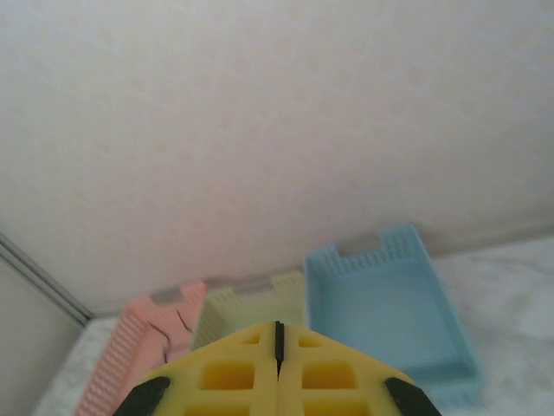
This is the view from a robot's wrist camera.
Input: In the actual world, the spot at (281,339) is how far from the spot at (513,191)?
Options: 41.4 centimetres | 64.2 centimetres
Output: 64.2 centimetres
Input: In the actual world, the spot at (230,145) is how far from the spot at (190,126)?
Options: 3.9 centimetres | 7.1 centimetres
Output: 7.1 centimetres
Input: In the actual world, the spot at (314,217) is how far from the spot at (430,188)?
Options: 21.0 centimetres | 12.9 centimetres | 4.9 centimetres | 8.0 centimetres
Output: 21.0 centimetres
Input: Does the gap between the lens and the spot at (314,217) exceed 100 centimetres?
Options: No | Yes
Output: No
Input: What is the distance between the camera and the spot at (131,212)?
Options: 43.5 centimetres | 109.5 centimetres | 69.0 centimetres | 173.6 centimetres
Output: 69.0 centimetres
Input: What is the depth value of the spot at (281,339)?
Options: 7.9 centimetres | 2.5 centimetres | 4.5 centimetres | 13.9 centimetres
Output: 7.9 centimetres
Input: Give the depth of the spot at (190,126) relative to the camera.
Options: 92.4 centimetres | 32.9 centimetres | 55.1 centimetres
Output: 55.1 centimetres
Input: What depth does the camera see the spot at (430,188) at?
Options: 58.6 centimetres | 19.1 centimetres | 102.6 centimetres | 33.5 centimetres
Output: 58.6 centimetres
